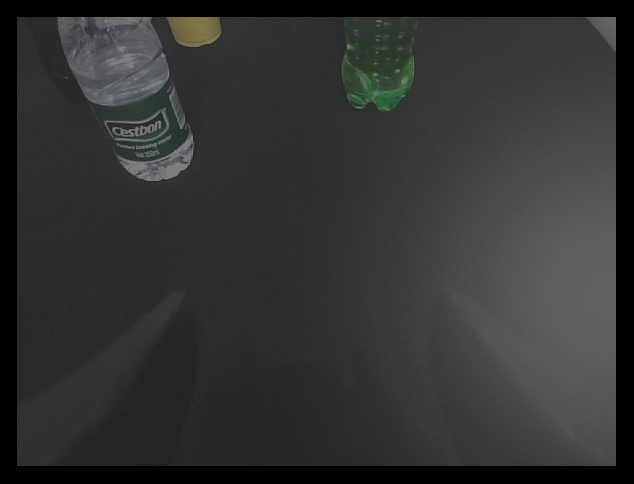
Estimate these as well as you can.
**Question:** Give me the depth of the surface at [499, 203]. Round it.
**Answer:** 0.31 m.

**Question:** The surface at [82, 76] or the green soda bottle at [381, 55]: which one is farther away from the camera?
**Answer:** The green soda bottle at [381, 55].

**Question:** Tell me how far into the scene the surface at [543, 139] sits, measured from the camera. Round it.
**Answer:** 0.34 m.

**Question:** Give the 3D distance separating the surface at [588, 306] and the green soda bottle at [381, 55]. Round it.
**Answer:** 0.20 m.

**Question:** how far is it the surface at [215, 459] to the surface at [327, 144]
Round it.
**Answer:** 0.21 m.

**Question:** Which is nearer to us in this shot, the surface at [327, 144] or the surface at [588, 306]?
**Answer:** The surface at [588, 306].

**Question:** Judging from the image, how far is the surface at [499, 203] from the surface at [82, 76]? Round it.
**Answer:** 0.26 m.

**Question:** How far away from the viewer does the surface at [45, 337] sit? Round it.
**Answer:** 0.28 m.

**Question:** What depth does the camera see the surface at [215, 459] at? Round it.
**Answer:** 0.24 m.

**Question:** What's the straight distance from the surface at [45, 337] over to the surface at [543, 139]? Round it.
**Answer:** 0.34 m.

